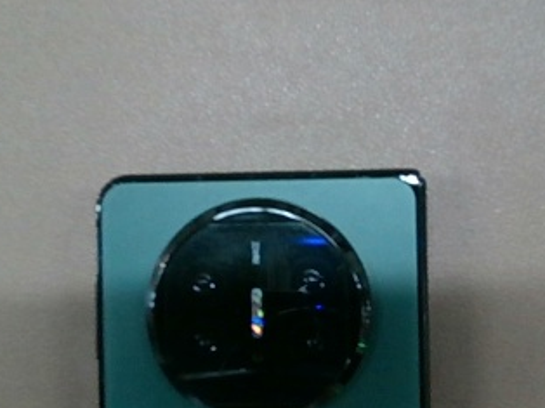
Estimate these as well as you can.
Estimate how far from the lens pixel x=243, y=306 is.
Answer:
The camera is 13.1cm from pixel x=243, y=306.
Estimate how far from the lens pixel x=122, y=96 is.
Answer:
The camera is 15.5cm from pixel x=122, y=96.
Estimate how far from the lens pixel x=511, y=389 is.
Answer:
The camera is 14.7cm from pixel x=511, y=389.
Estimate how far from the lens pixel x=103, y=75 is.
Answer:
The camera is 15.5cm from pixel x=103, y=75.
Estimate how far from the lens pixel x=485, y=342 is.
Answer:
The camera is 14.8cm from pixel x=485, y=342.
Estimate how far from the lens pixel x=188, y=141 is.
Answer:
The camera is 15.3cm from pixel x=188, y=141.
